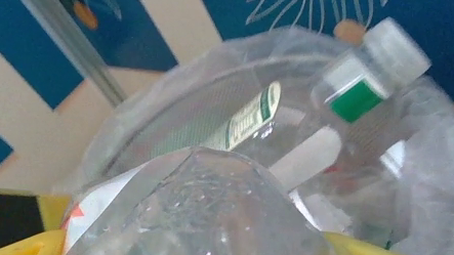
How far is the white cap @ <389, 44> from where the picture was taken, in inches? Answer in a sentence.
The white cap @ <389, 44> has a depth from the camera of 9.2 in.
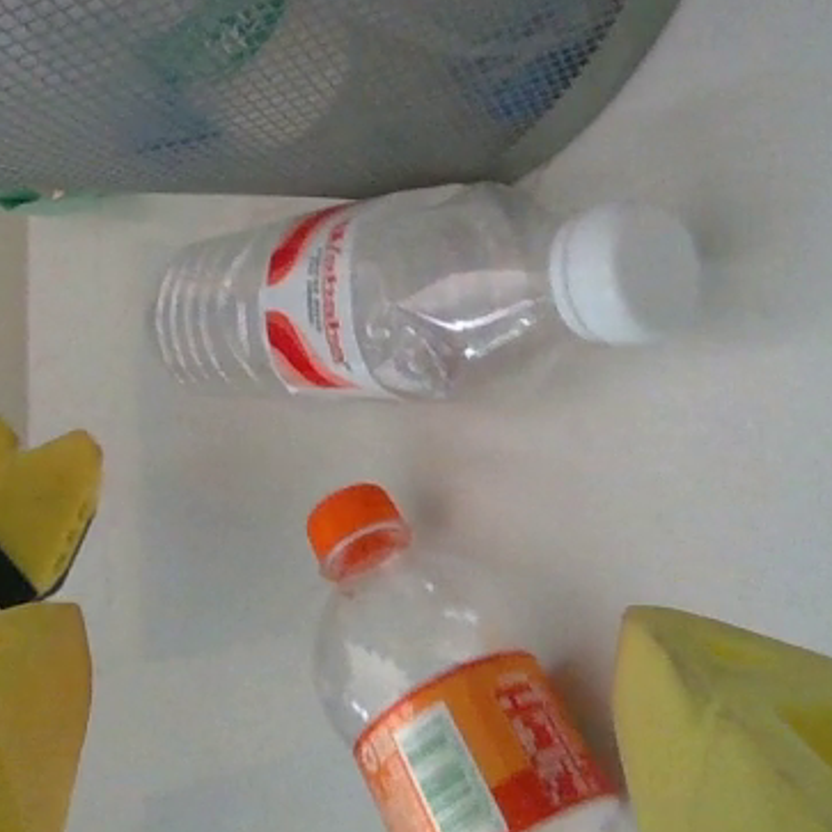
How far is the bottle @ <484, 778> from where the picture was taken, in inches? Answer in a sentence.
The bottle @ <484, 778> has a depth from the camera of 8.3 in.
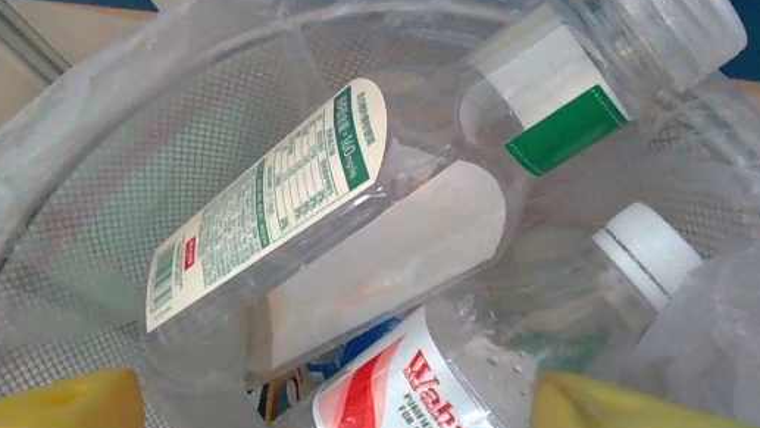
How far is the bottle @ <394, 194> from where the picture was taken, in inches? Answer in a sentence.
The bottle @ <394, 194> has a depth from the camera of 6.2 in.
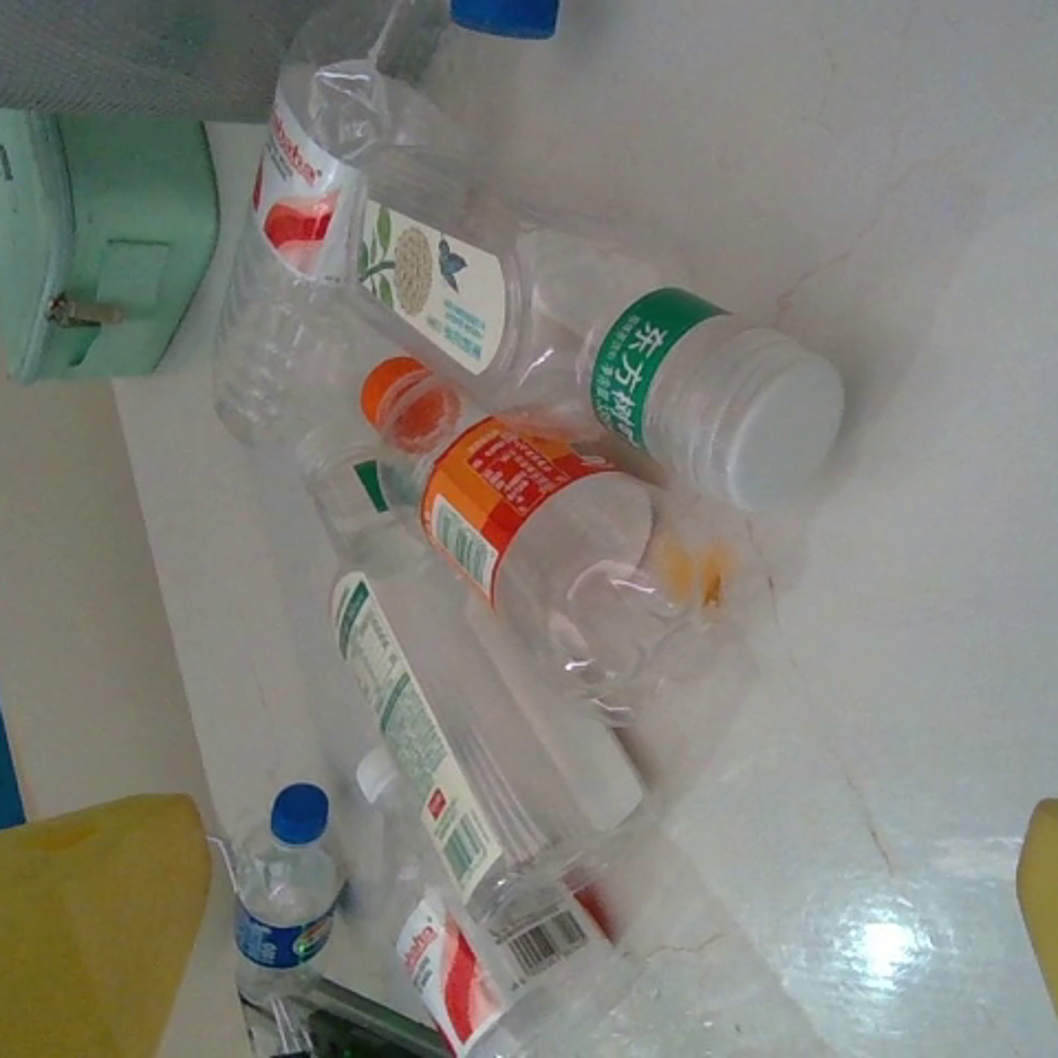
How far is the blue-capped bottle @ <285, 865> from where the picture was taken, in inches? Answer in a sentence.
The blue-capped bottle @ <285, 865> has a depth from the camera of 19.0 in.
